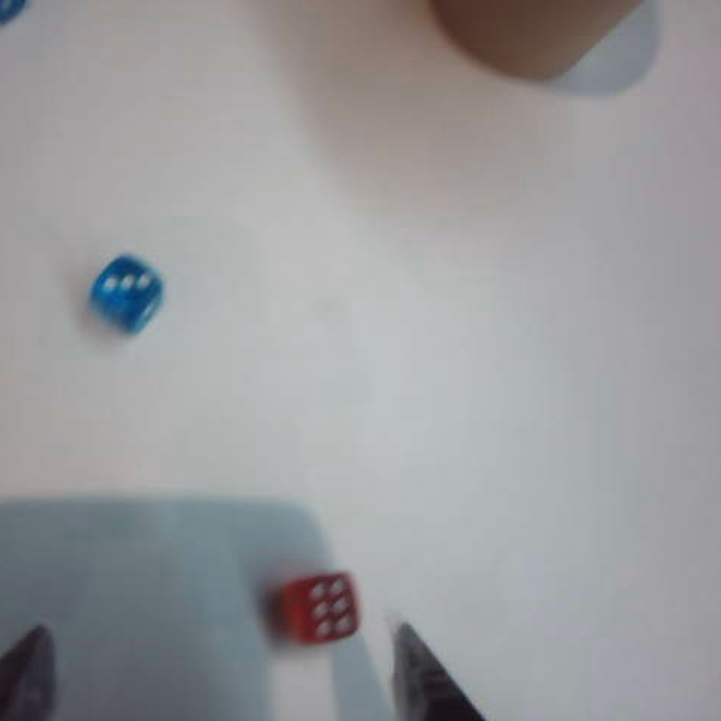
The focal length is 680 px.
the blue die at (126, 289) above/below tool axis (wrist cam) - Up 2.0cm
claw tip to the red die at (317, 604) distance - 4.0cm
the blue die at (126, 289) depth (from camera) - 14.1cm
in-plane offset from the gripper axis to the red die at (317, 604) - Right 1.4cm and down 2.8cm
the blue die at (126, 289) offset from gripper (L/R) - Left 2.6cm
